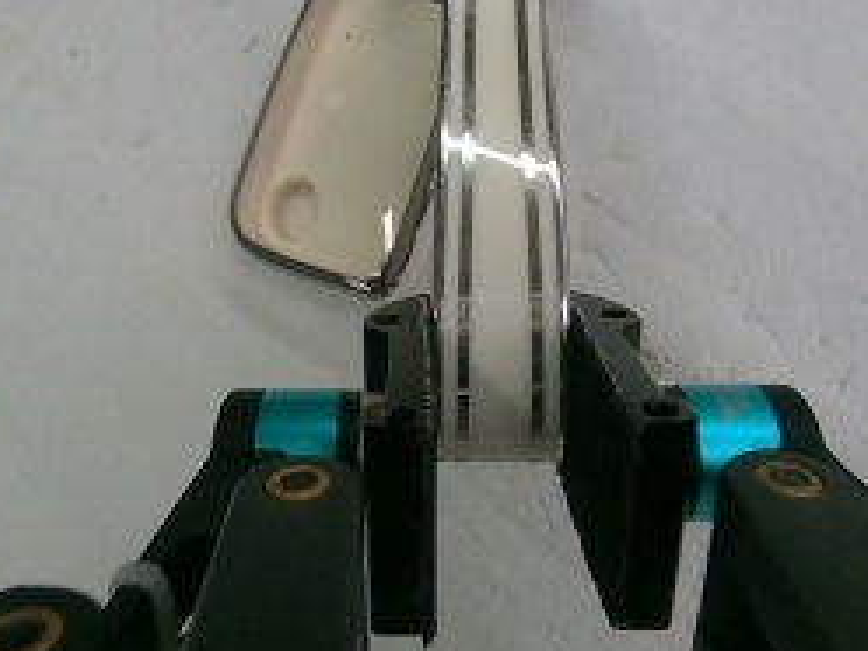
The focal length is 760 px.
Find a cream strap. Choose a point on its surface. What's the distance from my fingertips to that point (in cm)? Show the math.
Where the fingertips would meet: at (475, 376), depth ≈ 11.2 cm
Cream strap: at (502, 201), depth ≈ 9.4 cm
Forward = object depth - fingertip depth = 9.4 - 11.2 = -1.8 cm
Right of the fingertips ≈ 0.2 cm
Down from the fingertips ≈ -2.3 cm
Straight-line distance = √(forward² + right² + down²) = √((-1.8)² + 0.2² + (-2.3)²) = 2.9 cm
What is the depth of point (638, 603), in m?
0.078
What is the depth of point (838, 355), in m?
0.138
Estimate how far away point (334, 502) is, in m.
0.066
